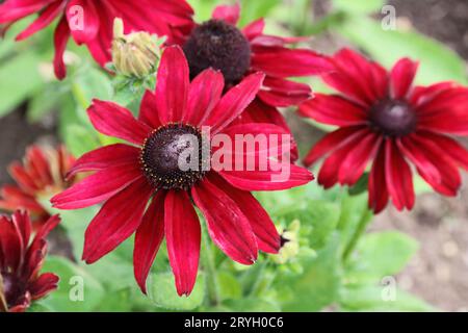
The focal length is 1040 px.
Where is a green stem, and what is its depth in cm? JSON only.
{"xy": [210, 270], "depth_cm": 39.3}
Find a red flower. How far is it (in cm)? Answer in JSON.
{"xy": [171, 182], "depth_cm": 34.1}
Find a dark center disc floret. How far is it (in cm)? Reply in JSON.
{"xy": [174, 156], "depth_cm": 33.8}
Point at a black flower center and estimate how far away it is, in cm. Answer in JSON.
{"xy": [218, 50], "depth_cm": 38.5}
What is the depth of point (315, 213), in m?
0.44
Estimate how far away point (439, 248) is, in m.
0.66
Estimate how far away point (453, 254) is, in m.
0.66
